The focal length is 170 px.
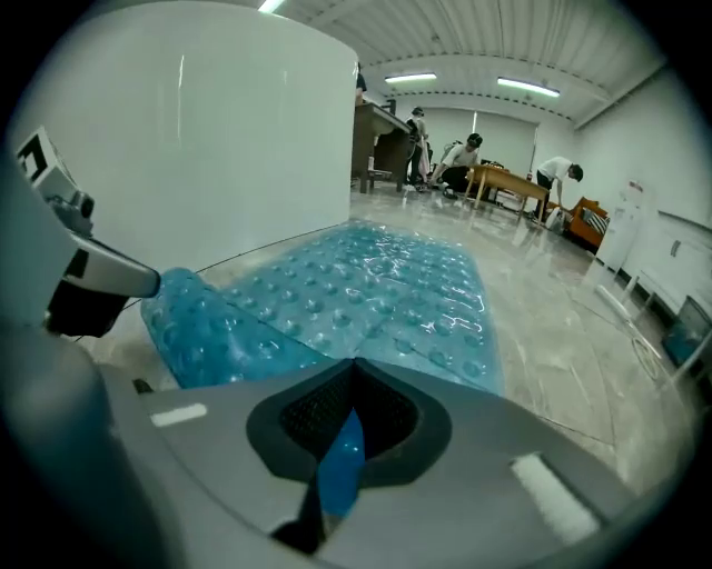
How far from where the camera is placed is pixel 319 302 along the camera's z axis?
0.746 ft

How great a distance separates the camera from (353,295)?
24.6 centimetres

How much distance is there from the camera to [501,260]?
401 mm

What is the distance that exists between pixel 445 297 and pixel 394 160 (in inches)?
77.81

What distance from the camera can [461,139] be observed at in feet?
10.505

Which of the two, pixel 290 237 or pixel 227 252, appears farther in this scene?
pixel 290 237

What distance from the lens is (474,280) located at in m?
0.298

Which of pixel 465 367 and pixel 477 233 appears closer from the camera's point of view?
pixel 465 367

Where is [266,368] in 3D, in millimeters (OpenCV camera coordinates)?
(-87, 87, 143)

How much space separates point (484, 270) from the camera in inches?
13.34

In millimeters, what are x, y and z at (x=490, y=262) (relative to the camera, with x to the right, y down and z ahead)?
(357, -44, 378)

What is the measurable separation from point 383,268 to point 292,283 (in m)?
0.165

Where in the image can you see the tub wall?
[213, 146]

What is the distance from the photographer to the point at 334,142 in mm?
397

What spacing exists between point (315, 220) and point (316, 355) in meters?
0.400

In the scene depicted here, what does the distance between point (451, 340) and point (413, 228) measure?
47.1cm

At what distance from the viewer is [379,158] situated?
5.585 ft

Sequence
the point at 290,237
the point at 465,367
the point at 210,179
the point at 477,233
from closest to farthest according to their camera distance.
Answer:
the point at 465,367 → the point at 210,179 → the point at 290,237 → the point at 477,233
